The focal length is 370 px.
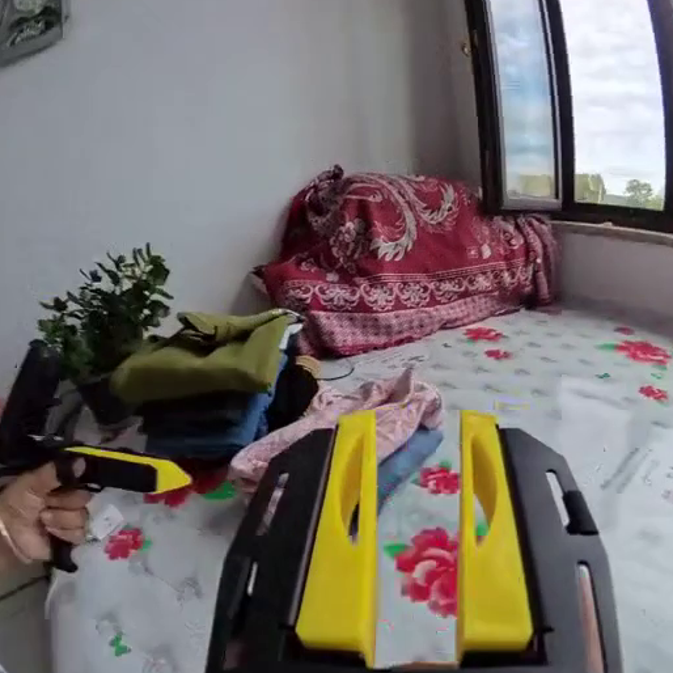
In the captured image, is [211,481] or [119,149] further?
[119,149]

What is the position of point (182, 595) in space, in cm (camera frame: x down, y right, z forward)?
(37.0, -25.3, 44.5)

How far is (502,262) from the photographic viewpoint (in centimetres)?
152.0

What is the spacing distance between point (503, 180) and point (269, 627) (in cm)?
173.6

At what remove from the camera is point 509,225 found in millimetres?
1594

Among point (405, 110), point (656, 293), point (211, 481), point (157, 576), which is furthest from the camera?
point (405, 110)

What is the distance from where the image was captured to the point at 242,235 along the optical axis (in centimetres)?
156.9

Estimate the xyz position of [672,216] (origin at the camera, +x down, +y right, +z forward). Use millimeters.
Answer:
(-686, 1524, 1257)

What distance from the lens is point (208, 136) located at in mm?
1462

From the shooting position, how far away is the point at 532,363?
1.033 metres

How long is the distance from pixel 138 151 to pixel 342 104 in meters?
0.977

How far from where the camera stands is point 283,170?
64.33 inches

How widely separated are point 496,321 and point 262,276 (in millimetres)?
1002

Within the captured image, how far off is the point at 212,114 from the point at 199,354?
48.89 inches

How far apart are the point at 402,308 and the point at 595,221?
1193mm

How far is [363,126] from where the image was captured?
5.919 feet

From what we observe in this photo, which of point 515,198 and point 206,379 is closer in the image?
point 206,379

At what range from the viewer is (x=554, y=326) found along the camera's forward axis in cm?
130.8

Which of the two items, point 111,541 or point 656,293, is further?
point 656,293

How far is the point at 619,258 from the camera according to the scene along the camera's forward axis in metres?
1.414

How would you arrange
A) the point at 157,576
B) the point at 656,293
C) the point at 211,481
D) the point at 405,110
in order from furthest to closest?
1. the point at 405,110
2. the point at 656,293
3. the point at 211,481
4. the point at 157,576

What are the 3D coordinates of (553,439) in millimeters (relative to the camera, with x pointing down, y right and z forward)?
(202, 459, 667)

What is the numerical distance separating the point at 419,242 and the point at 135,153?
120.6 centimetres
